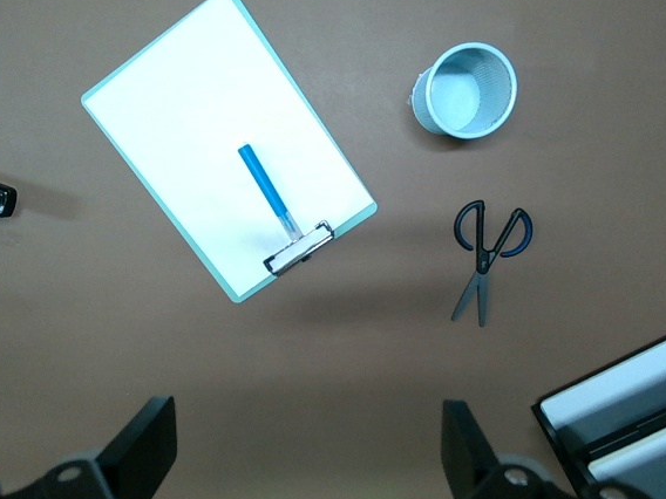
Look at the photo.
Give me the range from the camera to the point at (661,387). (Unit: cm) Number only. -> 56.6
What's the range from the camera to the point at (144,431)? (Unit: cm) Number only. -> 12.8
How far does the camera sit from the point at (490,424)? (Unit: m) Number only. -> 0.620
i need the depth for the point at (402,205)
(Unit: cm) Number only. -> 55.9
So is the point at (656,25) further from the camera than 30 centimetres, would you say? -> Yes
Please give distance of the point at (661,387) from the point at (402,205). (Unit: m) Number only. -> 0.406
